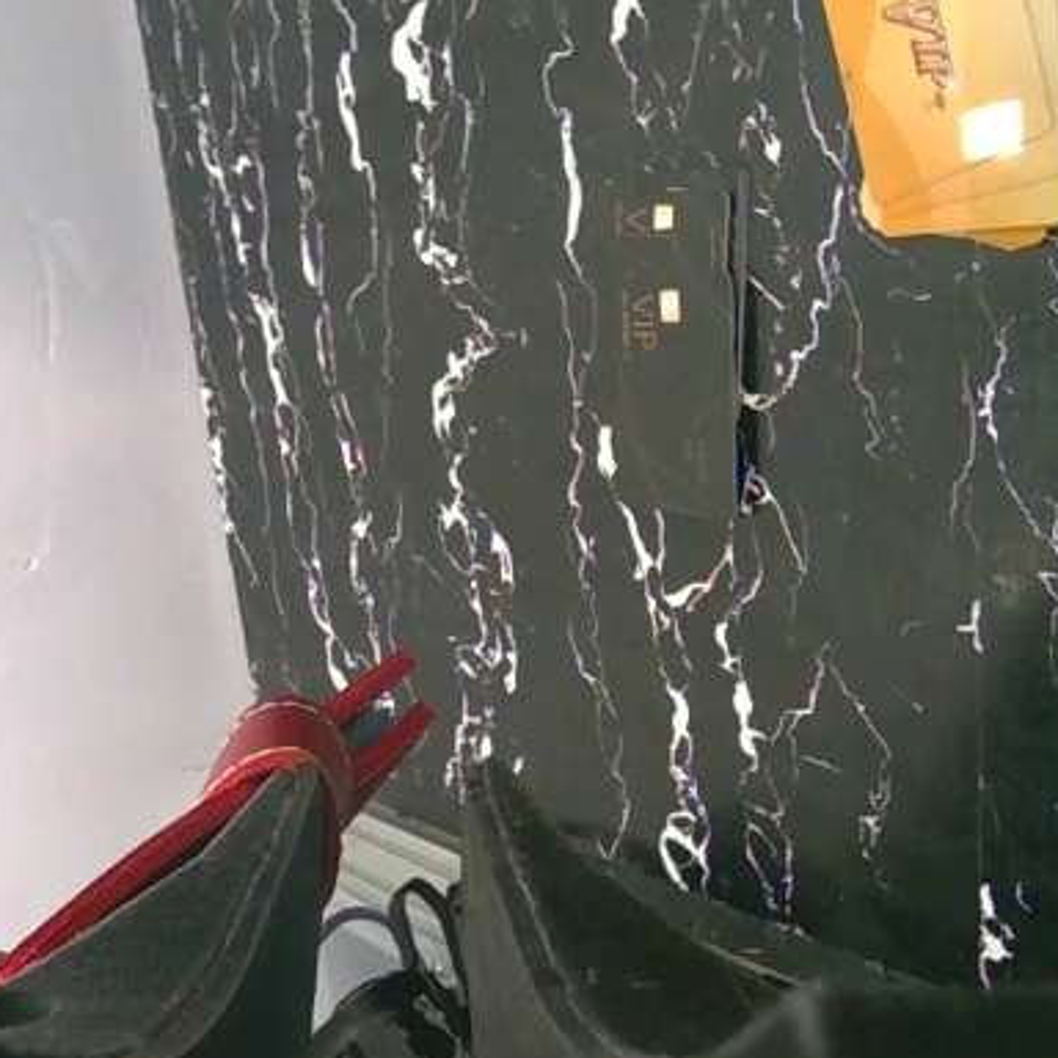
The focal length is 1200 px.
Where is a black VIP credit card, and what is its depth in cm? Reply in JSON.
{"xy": [665, 257], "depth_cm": 42.1}
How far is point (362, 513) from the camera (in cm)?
63.4
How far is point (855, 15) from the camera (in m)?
0.339
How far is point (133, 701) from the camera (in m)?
0.765
